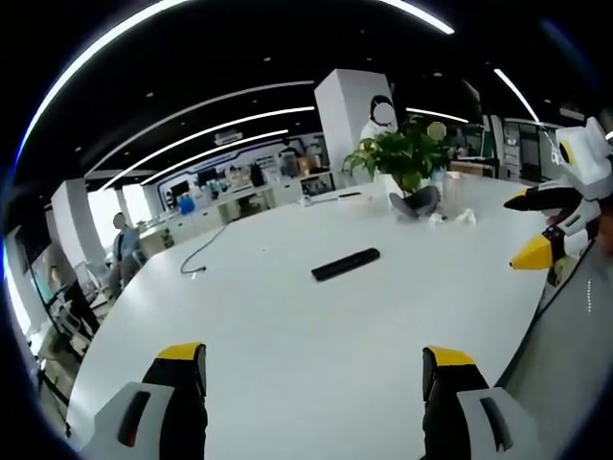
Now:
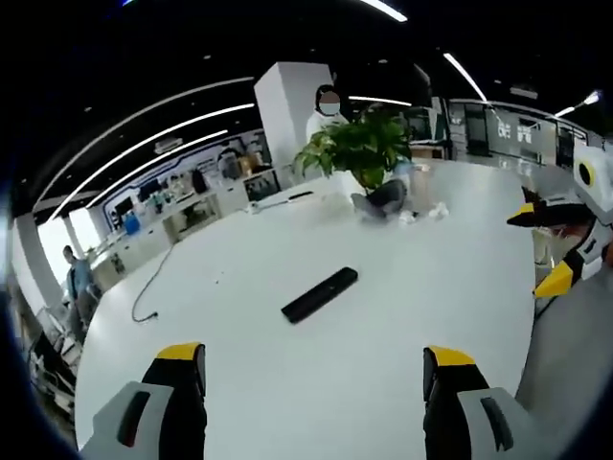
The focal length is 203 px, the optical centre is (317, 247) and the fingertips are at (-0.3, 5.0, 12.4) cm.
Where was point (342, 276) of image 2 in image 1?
[367, 254]
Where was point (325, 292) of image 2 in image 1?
[350, 263]
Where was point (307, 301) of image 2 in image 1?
[333, 267]
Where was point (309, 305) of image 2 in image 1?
[335, 269]
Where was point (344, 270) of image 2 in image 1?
[369, 250]
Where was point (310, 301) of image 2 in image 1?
[337, 267]
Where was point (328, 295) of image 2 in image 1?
[352, 265]
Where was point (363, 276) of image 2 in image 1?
[385, 256]
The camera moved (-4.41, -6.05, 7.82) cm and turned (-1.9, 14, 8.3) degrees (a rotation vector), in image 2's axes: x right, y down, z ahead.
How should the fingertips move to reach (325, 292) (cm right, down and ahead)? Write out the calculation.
Same point in image 1: (350, 263)
Lens distortion: small
Without the rotation = (350, 263) rotated by (1.9, -14, -8.3) degrees = (302, 255)
Disparity in y = 255 - 292 = -37 px
Pixels from centre = 255 - 247 = 8 px
Depth = (focal length * move down - pixels from centre * move ahead) / disparity = (203 * (-6.05) - 8 * 7.82) / (-37) = (-1228.15 - 62.56) / (-37) = -1290.71 / (-37) = 34.9 cm
Right of the camera: about 1.3 cm
Down from the camera: about 8.0 cm
Offset = (right, down, depth) - fingertips = (1.3, 8.0, 34.9) - (-0.3, 5.0, 12.4) = (1.6, 3.0, 22.5) cm
Between the fingers? no
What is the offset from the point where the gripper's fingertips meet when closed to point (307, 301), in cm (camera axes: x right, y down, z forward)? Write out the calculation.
Same point in image 1: (333, 267)
Lens distortion: small
Without the rotation = (333, 267) rotated by (1.9, -14, -8.3) degrees = (286, 261)
Disparity in y = 261 - 301 = -40 px
Pixels from centre = 261 - 247 = 14 px
Depth = (focal length * move down - pixels from centre * move ahead) / disparity = (203 * (-6.05) - 14 * 7.82) / (-40) = (-1228.15 - 109.48) / (-40) = -1337.63 / (-40) = 33.4 cm
Right of the camera: about -1.8 cm
Down from the camera: about 9.2 cm
Offset = (right, down, depth) - fingertips = (-1.8, 9.2, 33.4) - (-0.3, 5.0, 12.4) = (-1.5, 4.2, 21.0) cm
Between the fingers? no
